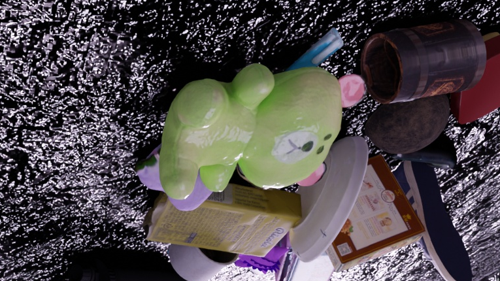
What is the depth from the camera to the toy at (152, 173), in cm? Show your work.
Edge pixels: (145, 159), (200, 205)
Real size parallel to the image plane ≈ 8.0 cm
Size in the image = √((200 - 145)² + (205 - 159)²) = 72 px
Focal length ≈ 600 px
Distance from the camera = focal length · real size / size in the image = 600 · 8.0 / 72 = 66.7 cm
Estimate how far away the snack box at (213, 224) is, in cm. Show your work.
Edge pixels: (154, 204), (297, 223)
Real size parallel to the image plane ≈ 18.8 cm
Size in the image = √((297 - 154)² + (223 - 204)²) = 144 px
Distance from the camera = focal length · real size / size in the image = 600 · 18.8 / 144 = 78.3 cm
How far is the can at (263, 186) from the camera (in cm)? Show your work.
Edge pixels: (236, 167), (280, 188)
Real size parallel to the image plane ≈ 6.4 cm
Size in the image = √((280 - 236)² + (188 - 167)²) = 49 px
Distance from the camera = focal length · real size / size in the image = 600 · 6.4 / 49 = 78.4 cm
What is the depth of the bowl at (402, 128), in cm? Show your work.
Edge pixels: (364, 129), (450, 114)
Real size parallel to the image plane ≈ 11.9 cm
Size in the image = √((450 - 364)² + (129 - 114)²) = 87 px
Distance from the camera = focal length · real size / size in the image = 600 · 11.9 / 87 = 82.1 cm
